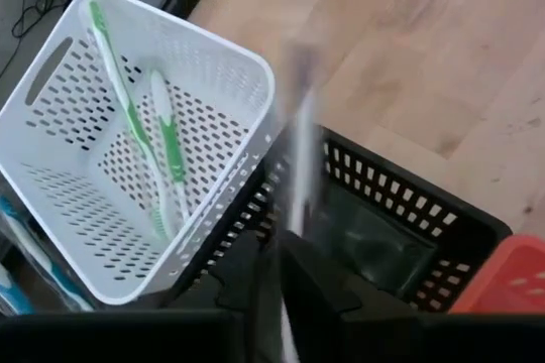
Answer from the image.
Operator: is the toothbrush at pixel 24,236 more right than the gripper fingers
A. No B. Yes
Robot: A.
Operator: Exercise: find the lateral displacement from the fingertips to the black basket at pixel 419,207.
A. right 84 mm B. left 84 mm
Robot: A.
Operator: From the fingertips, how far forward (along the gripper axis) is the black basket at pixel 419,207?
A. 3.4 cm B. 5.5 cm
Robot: B.
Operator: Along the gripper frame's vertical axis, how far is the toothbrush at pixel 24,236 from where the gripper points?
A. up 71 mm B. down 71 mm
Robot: B.
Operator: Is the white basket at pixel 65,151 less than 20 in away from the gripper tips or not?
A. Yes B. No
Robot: A.
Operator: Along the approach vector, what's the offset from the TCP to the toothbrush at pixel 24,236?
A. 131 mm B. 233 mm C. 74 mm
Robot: A.
